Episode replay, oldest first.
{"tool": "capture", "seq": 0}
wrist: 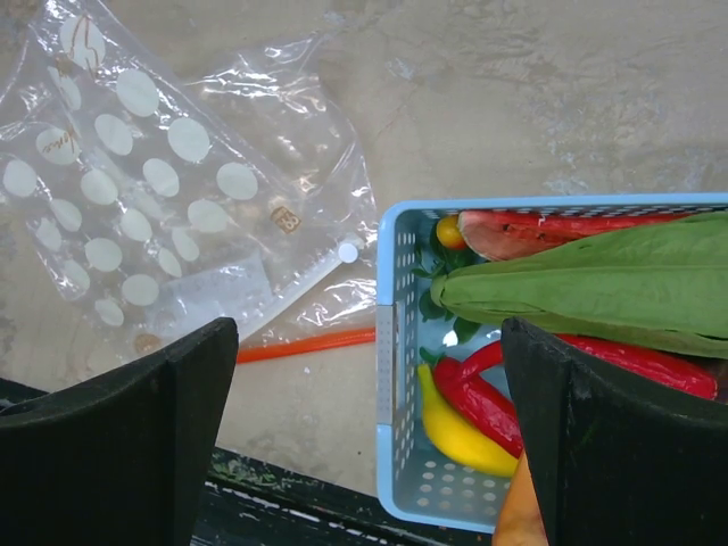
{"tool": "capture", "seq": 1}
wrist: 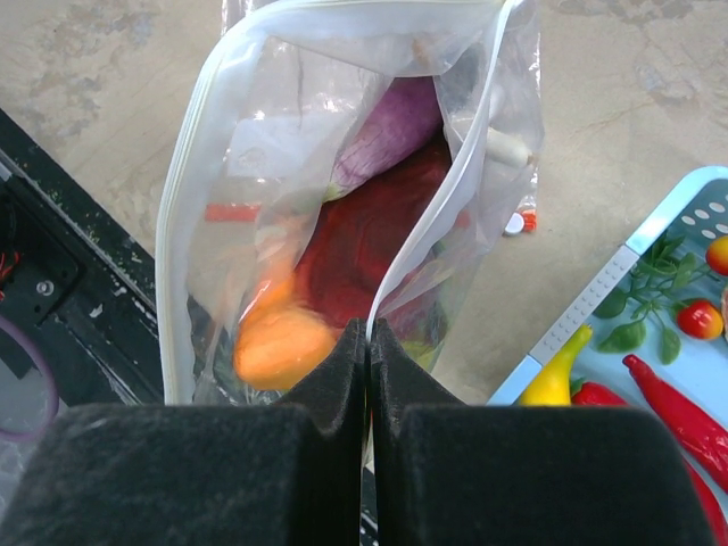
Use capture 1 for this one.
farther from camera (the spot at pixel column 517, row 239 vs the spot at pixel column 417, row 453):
spot at pixel column 517, row 239
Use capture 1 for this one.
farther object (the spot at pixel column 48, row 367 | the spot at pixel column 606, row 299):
spot at pixel column 48, row 367
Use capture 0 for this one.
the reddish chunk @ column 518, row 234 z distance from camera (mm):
282
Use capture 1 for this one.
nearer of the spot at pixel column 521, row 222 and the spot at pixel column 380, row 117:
spot at pixel column 380, row 117
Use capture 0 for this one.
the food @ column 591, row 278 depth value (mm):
251
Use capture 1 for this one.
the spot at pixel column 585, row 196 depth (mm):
325
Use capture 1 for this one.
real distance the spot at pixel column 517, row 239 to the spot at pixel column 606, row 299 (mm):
74
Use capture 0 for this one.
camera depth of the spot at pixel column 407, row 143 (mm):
353
